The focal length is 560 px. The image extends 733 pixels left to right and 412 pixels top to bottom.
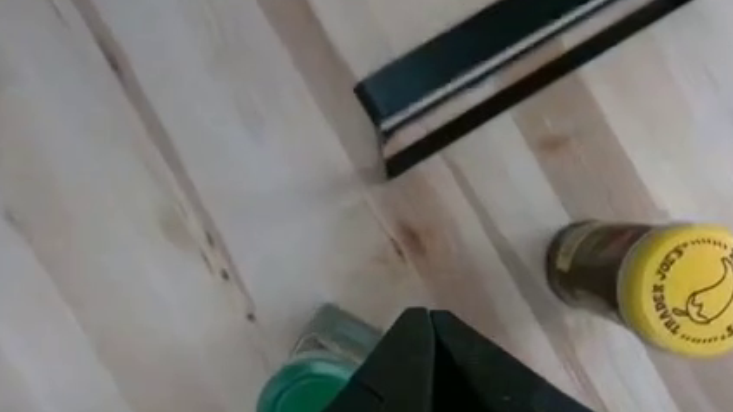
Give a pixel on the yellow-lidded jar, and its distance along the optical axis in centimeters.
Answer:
(688, 284), 19.4 centimeters

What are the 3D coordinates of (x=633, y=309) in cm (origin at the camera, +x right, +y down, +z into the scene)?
(9.7, 3.7, 19.9)

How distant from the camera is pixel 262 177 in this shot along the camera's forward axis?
0.31 m

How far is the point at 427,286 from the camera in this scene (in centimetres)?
30.5

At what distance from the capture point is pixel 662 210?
0.30 meters

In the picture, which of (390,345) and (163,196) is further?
(163,196)

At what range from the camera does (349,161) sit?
30.7cm

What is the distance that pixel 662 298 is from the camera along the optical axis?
0.636 feet

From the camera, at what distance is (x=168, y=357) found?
308 mm

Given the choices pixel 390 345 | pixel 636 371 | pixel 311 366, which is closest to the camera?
pixel 390 345

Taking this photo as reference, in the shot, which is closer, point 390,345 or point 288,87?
point 390,345

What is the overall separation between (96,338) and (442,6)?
263mm

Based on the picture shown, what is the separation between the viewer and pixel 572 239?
0.28 meters

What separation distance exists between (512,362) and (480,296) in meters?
0.23

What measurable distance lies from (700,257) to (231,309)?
0.745 ft

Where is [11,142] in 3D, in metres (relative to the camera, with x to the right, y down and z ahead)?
(-0.195, -0.034, 0.313)

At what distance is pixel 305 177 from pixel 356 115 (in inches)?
1.71

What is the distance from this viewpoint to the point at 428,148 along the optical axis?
306mm
